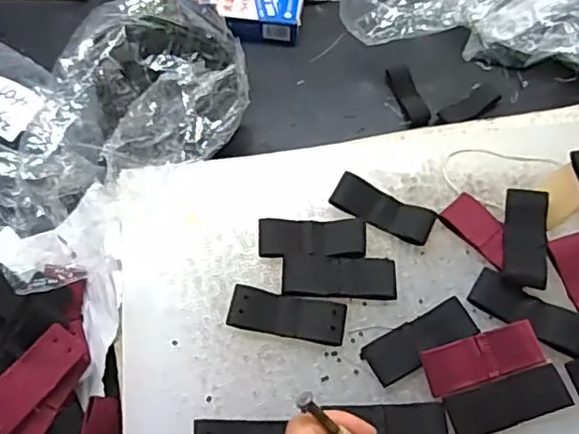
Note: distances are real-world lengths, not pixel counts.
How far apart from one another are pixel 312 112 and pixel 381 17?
10.0 cm

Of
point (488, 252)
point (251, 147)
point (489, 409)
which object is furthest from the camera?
point (251, 147)

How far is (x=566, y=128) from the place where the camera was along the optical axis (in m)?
0.433

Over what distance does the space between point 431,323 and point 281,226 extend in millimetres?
109

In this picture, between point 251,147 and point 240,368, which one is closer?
point 240,368

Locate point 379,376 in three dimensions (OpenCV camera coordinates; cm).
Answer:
(5.0, 8.9, 33.5)

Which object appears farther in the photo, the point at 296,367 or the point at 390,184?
the point at 390,184

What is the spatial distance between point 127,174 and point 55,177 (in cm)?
4.7

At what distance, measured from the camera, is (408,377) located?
0.339 metres

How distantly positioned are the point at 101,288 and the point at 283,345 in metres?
0.125

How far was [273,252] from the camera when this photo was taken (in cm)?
37.1

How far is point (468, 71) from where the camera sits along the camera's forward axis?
0.509 m

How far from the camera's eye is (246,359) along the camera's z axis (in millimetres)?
344

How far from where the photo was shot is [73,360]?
0.349 metres

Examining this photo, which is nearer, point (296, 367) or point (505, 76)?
point (296, 367)

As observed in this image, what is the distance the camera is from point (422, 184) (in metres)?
0.401

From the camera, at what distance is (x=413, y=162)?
1.339ft

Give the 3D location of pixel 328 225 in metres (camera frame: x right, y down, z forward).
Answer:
(0.024, 0.005, 0.381)

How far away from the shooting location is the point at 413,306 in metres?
0.359

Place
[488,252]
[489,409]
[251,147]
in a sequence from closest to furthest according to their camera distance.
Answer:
[489,409]
[488,252]
[251,147]

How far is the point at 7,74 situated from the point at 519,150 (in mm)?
370

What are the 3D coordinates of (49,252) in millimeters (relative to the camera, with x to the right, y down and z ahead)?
(-159, 24, 398)

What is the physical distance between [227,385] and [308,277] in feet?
0.255
